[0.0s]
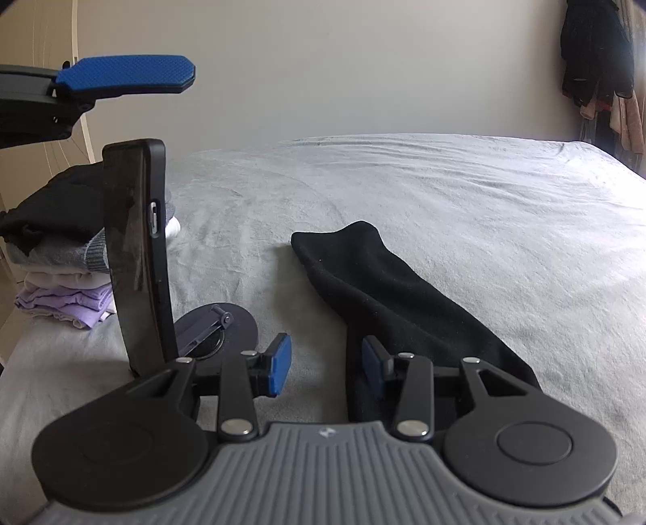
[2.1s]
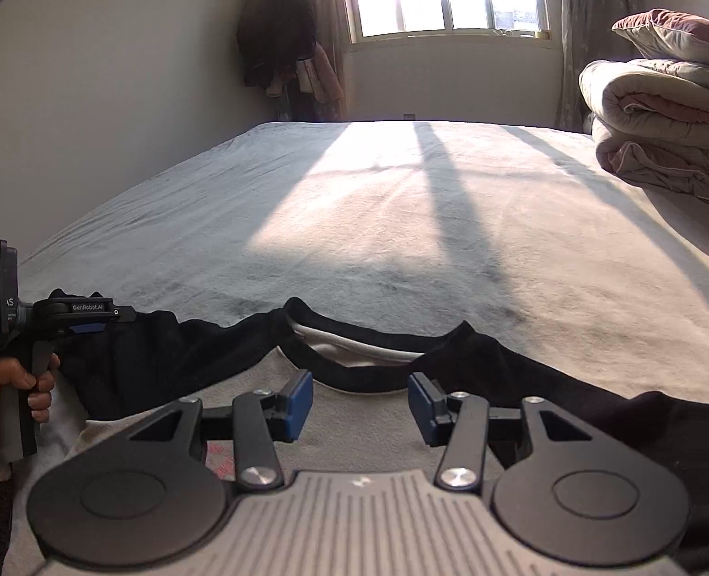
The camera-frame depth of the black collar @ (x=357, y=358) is 25 centimetres.
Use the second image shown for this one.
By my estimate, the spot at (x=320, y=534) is 4 centimetres from the camera.
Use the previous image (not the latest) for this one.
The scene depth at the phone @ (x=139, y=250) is 12 centimetres.
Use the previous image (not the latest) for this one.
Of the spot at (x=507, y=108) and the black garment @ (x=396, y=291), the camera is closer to the black garment @ (x=396, y=291).
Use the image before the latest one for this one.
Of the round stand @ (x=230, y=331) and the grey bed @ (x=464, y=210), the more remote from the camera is the grey bed.
